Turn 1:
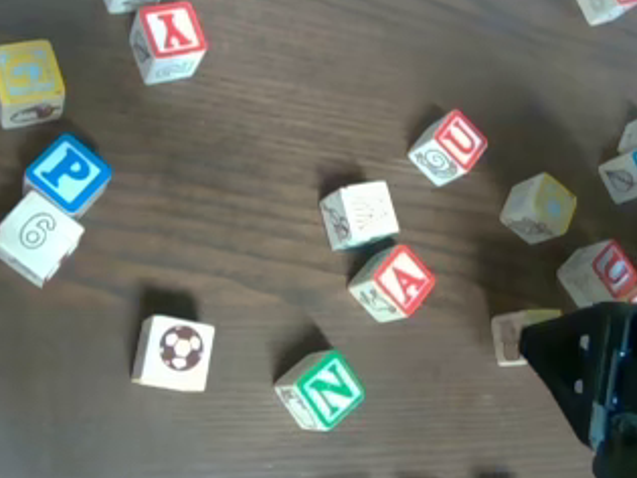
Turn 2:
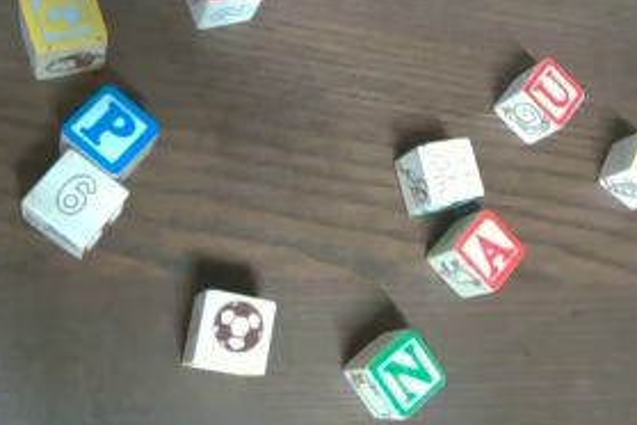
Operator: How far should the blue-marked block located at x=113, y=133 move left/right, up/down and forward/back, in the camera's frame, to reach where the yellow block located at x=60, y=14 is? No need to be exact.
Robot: 2 centimeters left, 5 centimeters up and 0 centimeters forward.
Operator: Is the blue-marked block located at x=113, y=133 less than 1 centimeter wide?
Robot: No.
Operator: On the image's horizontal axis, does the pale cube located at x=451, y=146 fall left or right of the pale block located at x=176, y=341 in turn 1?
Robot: Right.
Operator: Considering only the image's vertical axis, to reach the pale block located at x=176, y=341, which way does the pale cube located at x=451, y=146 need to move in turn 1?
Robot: Down.
